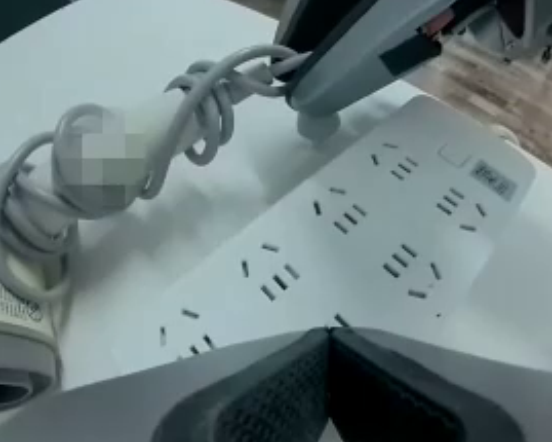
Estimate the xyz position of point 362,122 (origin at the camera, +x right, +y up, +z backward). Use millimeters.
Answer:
(67, 77, -226)

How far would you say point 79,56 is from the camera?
311 mm

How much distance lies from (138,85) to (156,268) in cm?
18.5

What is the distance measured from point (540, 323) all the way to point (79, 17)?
2.089 ft

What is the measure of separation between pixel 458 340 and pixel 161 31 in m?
0.408

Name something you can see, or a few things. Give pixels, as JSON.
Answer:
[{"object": "white power strip", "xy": [386, 218]}]

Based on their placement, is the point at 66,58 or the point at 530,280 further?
the point at 66,58

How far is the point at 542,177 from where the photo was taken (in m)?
0.193

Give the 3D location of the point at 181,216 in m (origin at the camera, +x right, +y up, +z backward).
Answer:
(-0.059, 0.002, -0.194)

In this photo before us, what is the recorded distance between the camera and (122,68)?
0.285 meters

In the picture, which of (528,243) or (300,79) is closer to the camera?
(300,79)

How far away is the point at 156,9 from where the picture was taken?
35.1cm

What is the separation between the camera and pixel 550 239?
0.171 m

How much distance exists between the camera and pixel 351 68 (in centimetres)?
11.8

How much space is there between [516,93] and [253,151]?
6.277 feet

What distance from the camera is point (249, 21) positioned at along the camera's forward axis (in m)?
0.308

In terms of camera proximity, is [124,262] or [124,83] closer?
[124,262]

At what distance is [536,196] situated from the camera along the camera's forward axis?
18.7 cm
